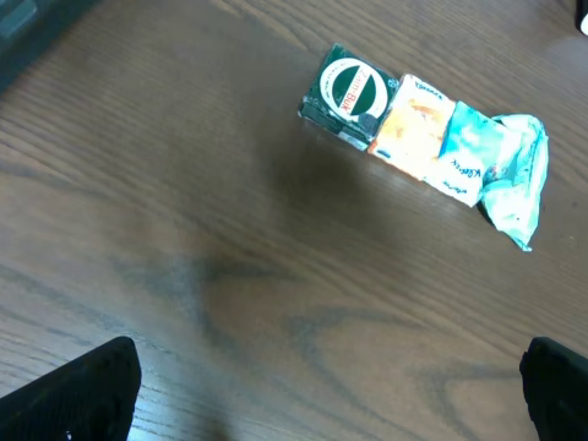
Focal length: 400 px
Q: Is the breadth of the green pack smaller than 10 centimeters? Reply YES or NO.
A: YES
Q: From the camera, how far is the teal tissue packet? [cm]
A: about 32.1 centimeters
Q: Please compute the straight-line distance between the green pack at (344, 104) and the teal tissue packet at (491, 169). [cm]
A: about 13.0 centimeters
